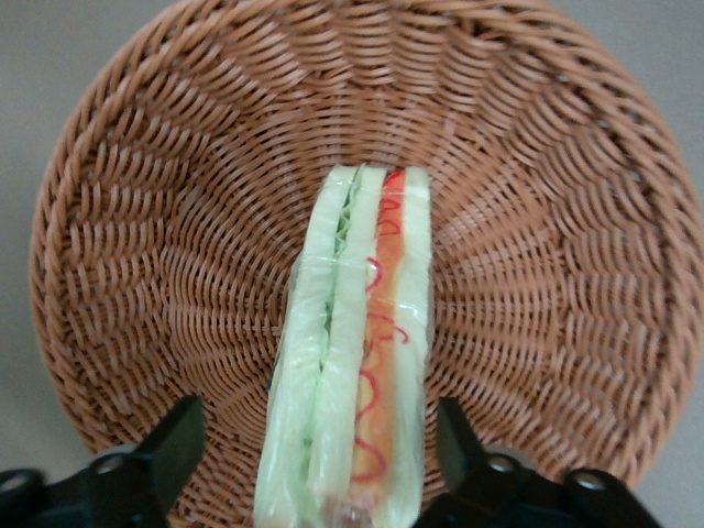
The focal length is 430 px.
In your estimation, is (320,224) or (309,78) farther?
(309,78)

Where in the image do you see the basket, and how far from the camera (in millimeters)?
[166,220], 231 millimeters

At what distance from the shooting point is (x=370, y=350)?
14.1cm

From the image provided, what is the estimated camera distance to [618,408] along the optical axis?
0.192 meters

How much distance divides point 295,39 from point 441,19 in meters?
0.060

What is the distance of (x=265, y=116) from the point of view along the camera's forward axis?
212 millimetres

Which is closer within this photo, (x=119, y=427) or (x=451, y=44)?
(x=451, y=44)

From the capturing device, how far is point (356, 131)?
0.209 metres

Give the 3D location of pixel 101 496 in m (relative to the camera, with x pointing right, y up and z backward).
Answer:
(-0.056, -0.050, -0.094)

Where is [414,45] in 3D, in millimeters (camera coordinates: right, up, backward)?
(24, 93, -176)

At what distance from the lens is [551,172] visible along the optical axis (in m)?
0.195

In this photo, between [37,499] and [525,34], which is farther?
[525,34]

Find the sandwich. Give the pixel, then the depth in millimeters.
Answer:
(356, 363), 138 millimeters

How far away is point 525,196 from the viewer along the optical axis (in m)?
0.207

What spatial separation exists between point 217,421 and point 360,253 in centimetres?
15.3

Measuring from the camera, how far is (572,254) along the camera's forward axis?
0.208m

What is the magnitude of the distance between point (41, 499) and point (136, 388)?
5.45 inches

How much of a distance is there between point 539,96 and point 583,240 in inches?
2.77

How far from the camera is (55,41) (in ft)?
0.743
